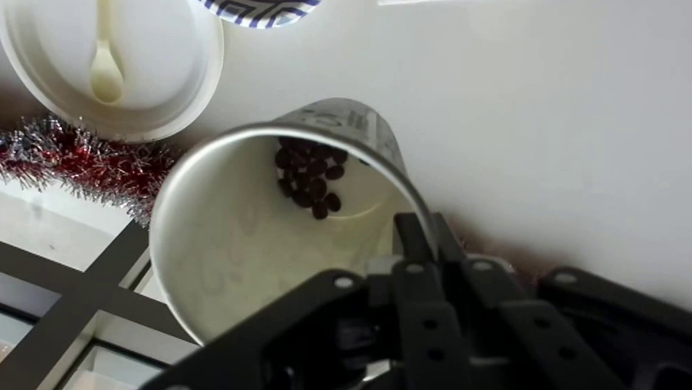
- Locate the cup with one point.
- (230, 237)
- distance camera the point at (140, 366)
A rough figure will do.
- 63 centimetres
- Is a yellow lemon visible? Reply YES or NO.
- NO
